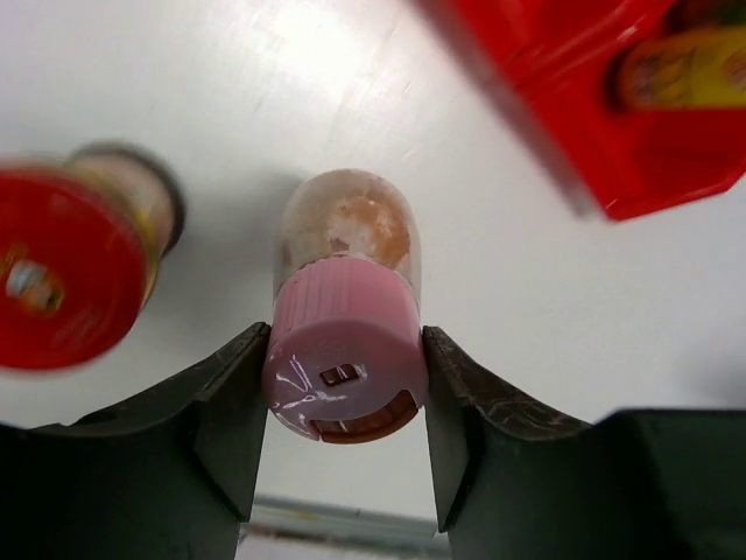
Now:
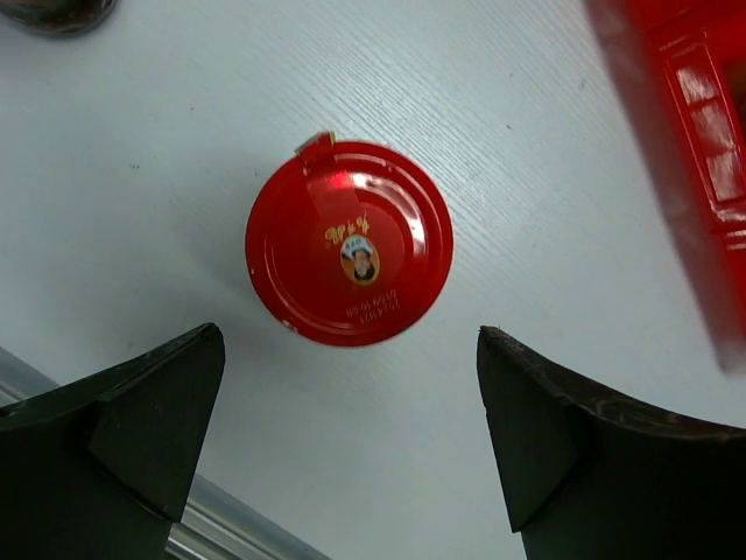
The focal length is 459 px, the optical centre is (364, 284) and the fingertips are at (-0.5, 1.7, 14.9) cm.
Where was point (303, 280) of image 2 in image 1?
out of view
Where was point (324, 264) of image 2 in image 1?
out of view
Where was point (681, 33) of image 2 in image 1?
out of view
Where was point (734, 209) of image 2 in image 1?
[543, 50]
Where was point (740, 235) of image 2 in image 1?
[557, 76]
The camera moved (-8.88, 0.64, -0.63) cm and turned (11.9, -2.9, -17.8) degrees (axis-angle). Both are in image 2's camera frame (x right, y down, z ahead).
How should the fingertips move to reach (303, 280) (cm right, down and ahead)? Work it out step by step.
Same point in image 1: out of view, so can't triangulate
Depth: about 14.2 cm
Right of the camera = (x - centre x) * depth / focal length = (303 - 364) * 14.2 / 459 = -1.9 cm
Down from the camera = (y - centre y) * depth / focal length = (280 - 284) * 14.2 / 459 = -0.1 cm
From the fingertips = (right, down, depth) - fingertips = (-1.9, -0.1, 14.2) - (-0.5, 1.7, 14.9) = (-1.4, -1.8, -0.7) cm
Between the fingers? maybe
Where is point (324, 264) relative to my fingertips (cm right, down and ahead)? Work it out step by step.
Same point in image 1: out of view, so can't triangulate
Depth: about 14.2 cm
Right of the camera = (x - centre x) * depth / focal length = (324 - 364) * 14.2 / 459 = -1.2 cm
Down from the camera = (y - centre y) * depth / focal length = (264 - 284) * 14.2 / 459 = -0.6 cm
From the fingertips = (right, down, depth) - fingertips = (-1.2, -0.6, 14.2) - (-0.5, 1.7, 14.9) = (-0.7, -2.3, -0.7) cm
Between the fingers? no
